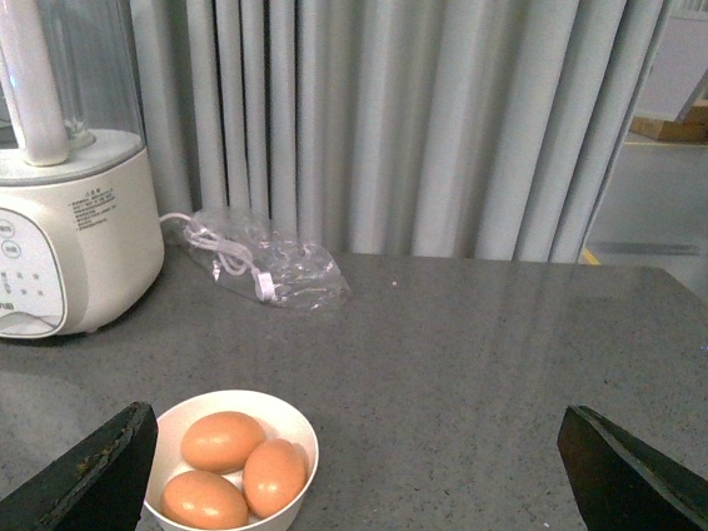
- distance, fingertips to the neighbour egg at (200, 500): 9.1 in.
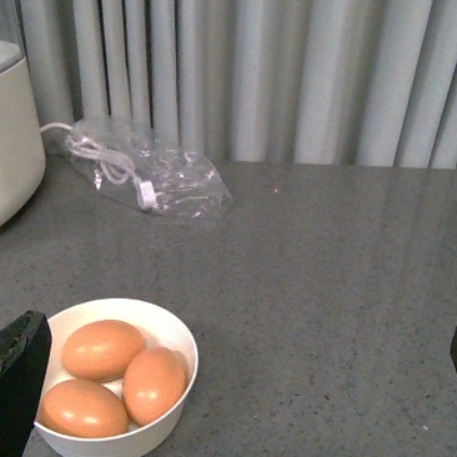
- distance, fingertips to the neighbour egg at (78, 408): 9.2 in.
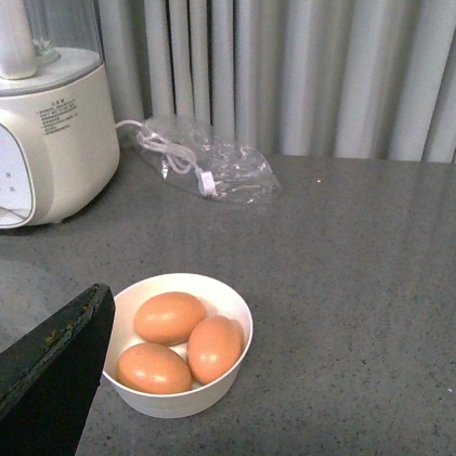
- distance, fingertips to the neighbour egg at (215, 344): 9.2 in.
